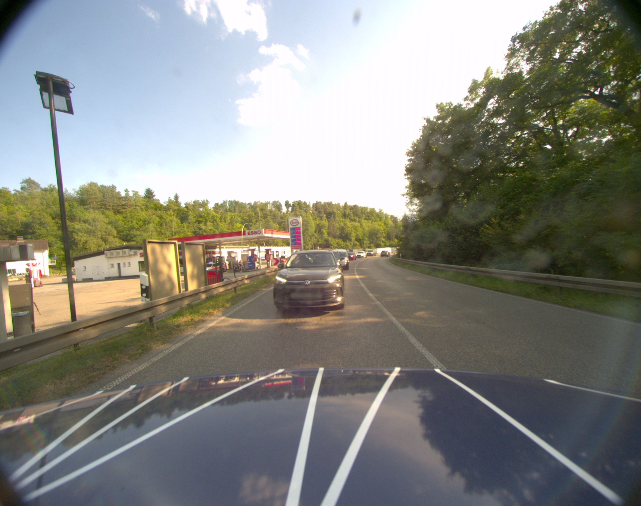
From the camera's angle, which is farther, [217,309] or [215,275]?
[215,275]

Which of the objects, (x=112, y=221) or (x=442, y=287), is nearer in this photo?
(x=442, y=287)

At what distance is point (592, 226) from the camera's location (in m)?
6.60

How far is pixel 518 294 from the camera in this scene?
7400 mm

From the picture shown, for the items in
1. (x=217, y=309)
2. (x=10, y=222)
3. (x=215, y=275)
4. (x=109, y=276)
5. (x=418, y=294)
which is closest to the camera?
(x=217, y=309)

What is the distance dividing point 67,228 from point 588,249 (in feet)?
370

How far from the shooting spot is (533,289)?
722 cm

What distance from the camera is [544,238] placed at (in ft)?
31.8

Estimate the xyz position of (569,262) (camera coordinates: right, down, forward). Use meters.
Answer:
(8.98, 0.26, 8.17)

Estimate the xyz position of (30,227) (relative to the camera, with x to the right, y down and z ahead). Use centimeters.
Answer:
(-8567, -813, 6613)

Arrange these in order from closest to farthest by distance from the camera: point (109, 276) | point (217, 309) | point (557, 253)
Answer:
point (217, 309)
point (557, 253)
point (109, 276)

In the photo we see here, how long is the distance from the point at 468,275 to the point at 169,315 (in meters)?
11.5

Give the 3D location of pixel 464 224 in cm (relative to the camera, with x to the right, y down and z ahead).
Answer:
(914, -197, 1446)

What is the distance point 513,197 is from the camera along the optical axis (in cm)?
1653

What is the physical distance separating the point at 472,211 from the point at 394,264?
433 inches

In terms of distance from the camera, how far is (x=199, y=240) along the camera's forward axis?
103ft

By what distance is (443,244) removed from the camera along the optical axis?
685 inches

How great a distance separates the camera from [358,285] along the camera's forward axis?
424 inches

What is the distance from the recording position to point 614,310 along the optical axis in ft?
17.0

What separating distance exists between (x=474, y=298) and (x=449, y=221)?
32.9 feet

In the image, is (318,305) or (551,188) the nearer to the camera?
(318,305)

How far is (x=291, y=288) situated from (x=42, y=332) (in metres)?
8.92

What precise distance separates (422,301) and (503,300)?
2.47m
